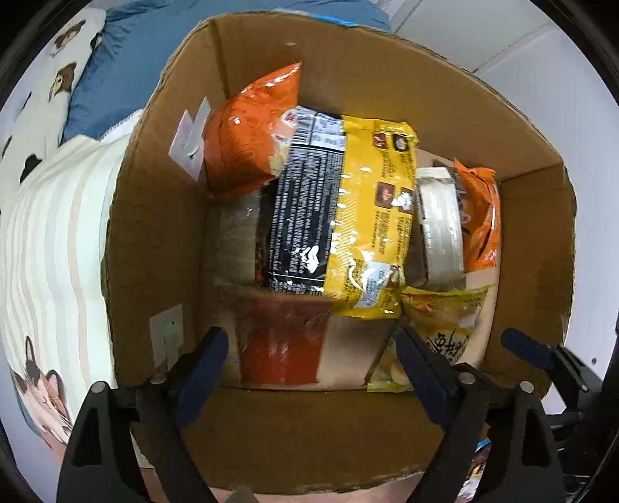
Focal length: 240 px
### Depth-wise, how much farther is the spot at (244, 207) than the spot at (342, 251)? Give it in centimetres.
2.3 centimetres

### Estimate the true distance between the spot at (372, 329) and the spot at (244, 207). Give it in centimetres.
14.6 centimetres

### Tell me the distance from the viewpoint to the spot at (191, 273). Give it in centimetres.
15.5 centimetres

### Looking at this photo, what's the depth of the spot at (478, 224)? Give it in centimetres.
17.7 centimetres

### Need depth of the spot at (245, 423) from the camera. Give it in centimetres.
13.2 centimetres

